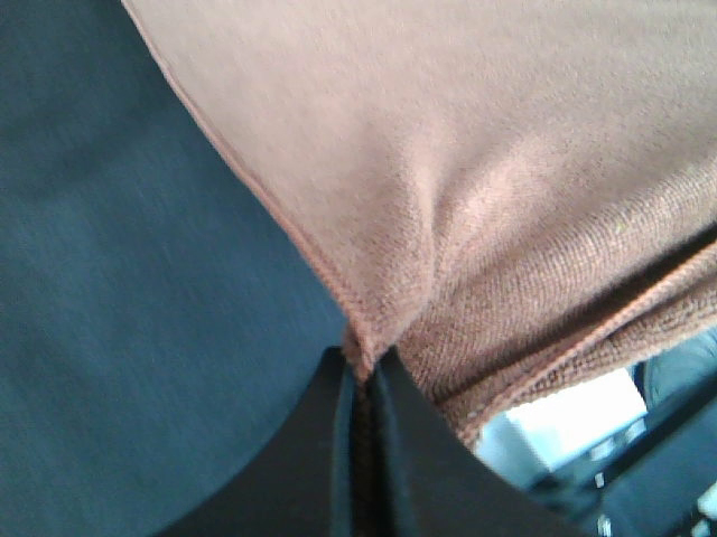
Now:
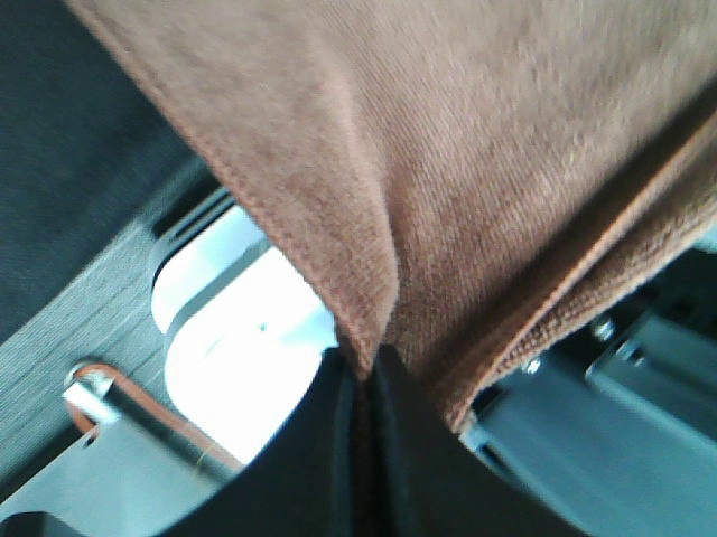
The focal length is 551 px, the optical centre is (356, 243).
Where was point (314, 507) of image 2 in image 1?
on the gripper
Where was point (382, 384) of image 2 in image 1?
on the gripper
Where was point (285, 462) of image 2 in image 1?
on the gripper
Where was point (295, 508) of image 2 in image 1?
on the gripper
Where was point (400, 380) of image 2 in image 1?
on the gripper
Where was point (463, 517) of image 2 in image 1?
on the gripper
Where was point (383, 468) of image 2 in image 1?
on the gripper
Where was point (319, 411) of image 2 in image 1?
on the gripper
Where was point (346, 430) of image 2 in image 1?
on the gripper
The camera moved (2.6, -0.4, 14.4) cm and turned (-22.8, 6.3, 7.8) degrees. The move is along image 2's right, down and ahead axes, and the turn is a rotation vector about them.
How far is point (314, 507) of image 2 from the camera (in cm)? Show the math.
In image 1: it moves with the camera, so can't triangulate
Depth ≈ 6.4 cm
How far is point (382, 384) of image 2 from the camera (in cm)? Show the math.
In image 1: it moves with the camera, so can't triangulate
Depth ≈ 9.8 cm
